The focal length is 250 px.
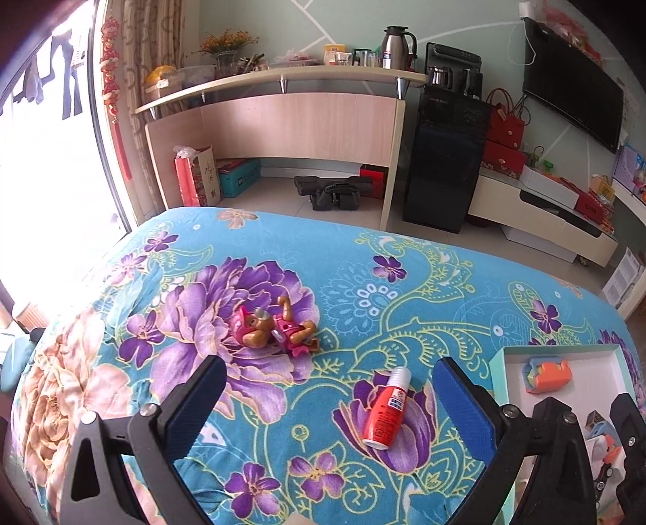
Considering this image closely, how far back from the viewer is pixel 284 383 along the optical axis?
205 millimetres

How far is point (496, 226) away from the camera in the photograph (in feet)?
4.15

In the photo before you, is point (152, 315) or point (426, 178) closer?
point (152, 315)

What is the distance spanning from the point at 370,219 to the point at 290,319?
3.392ft

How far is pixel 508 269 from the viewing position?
31.3cm

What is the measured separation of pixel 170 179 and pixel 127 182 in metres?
0.27

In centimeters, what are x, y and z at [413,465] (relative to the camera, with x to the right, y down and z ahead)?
(6.9, 14.6, 15.2)

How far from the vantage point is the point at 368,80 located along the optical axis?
1044 millimetres

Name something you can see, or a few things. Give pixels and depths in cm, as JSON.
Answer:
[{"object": "red bottle", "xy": [385, 410], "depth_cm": 17.3}]

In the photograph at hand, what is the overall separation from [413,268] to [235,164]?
1.45 meters

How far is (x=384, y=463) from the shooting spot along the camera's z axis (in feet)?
0.51

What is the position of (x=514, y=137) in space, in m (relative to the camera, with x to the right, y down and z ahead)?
(1.013, -0.801, 0.879)

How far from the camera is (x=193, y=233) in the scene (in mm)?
363

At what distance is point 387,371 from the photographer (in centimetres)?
21.6

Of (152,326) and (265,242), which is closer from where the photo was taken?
(152,326)

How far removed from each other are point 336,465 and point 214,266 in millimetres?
275

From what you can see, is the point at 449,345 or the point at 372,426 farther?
the point at 449,345

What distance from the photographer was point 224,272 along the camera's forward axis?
0.30 metres
